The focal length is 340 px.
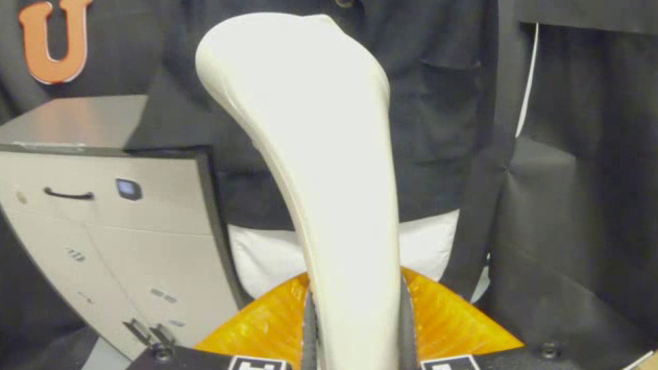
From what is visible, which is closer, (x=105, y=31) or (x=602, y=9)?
(x=602, y=9)

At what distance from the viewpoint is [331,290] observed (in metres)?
0.114

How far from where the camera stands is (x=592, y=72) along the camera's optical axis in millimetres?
540

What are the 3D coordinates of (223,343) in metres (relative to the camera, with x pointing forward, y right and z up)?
(0.091, -0.034, -0.058)

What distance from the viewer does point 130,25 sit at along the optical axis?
0.593m

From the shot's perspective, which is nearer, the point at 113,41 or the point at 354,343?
the point at 354,343

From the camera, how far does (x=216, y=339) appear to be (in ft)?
0.304

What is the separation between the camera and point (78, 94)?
0.651m

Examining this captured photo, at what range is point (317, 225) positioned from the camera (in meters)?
0.119

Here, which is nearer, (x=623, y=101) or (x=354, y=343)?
(x=354, y=343)

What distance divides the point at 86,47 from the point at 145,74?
202mm

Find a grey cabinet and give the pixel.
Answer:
(103, 217)

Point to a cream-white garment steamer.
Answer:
(322, 175)

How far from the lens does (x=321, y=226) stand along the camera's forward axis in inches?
4.65

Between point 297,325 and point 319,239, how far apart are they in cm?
3.7

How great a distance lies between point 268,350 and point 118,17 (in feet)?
2.751

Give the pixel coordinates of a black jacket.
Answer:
(354, 19)

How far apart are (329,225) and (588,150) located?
0.821m

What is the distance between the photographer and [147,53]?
0.642 m

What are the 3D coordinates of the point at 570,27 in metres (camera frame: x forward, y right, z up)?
(0.553, 0.572, 0.408)
